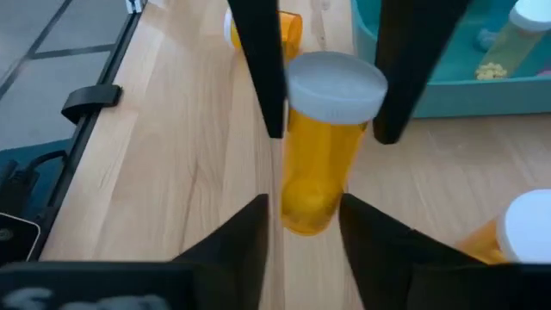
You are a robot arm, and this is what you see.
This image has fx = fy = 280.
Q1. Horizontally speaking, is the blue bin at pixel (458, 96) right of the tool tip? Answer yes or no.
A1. Yes

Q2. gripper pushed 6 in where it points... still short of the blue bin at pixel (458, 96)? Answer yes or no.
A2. No

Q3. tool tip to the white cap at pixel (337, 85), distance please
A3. 0.056 m

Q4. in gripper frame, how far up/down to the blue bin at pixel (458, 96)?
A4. 0.029 m up

